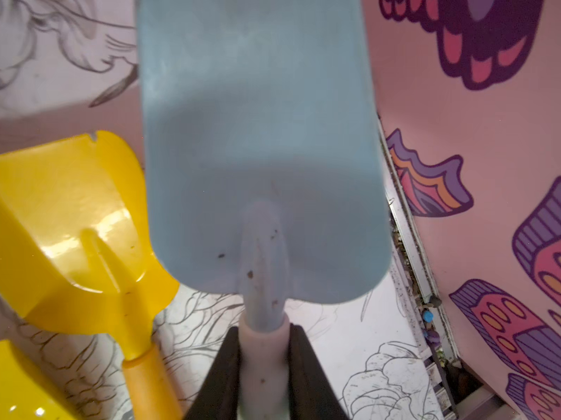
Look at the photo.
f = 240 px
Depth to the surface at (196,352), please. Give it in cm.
13.6 centimetres or so.
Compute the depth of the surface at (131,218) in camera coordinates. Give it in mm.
Maybe 107 millimetres.
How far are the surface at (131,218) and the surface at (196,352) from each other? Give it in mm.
Around 82 millimetres.
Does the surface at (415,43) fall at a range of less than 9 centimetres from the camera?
No.
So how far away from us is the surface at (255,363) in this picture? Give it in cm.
Around 7.3 centimetres.
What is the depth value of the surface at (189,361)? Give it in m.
Roughly 0.136 metres.
